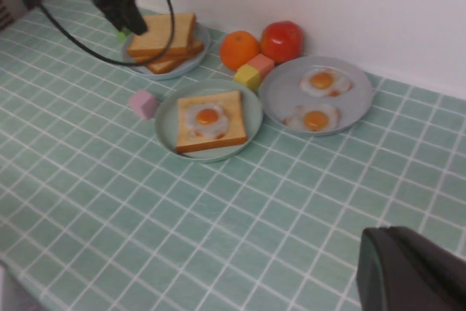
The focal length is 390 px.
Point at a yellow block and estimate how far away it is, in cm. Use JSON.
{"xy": [249, 76], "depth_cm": 68.9}
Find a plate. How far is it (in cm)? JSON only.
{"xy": [208, 87], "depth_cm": 72.3}
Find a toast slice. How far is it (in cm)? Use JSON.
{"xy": [193, 143], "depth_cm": 63.0}
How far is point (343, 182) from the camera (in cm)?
57.0
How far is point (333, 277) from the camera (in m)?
0.490
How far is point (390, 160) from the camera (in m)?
0.583
